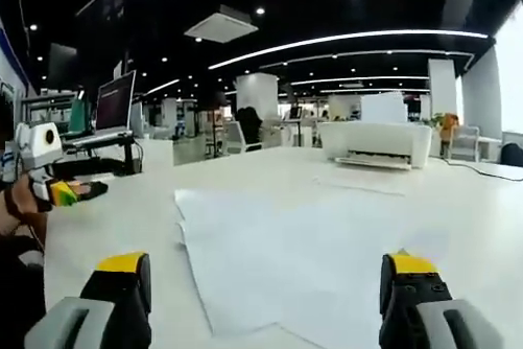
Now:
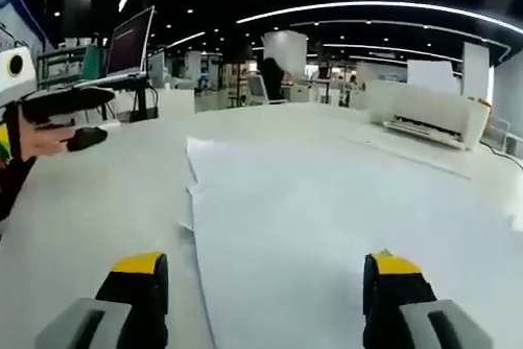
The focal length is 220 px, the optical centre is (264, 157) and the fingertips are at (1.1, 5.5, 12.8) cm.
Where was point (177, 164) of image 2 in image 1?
[168, 208]
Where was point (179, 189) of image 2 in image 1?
[173, 224]
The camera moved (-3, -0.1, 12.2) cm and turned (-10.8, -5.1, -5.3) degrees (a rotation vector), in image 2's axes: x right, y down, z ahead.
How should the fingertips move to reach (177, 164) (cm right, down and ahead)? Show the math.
Same point in image 1: (168, 208)
Lens distortion: too large to triangulate
Depth ≈ 27.6 cm
Right of the camera ≈ -11.5 cm
Down from the camera ≈ 0.9 cm
From the fingertips = (right, down, depth) - fingertips = (-11.5, 0.9, 27.6) - (1.1, 5.5, 12.8) = (-12.6, -4.6, 14.8) cm
Would the fingertips close on that exact spot? no
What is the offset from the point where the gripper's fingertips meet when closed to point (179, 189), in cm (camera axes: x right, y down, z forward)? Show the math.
Same point in image 1: (173, 224)
Lens distortion: too large to triangulate
Depth ≈ 21.5 cm
Right of the camera ≈ -8.9 cm
Down from the camera ≈ 3.3 cm
From the fingertips = (right, down, depth) - fingertips = (-8.9, 3.3, 21.5) - (1.1, 5.5, 12.8) = (-10.0, -2.2, 8.7) cm
Would the fingertips close on that exact spot? no
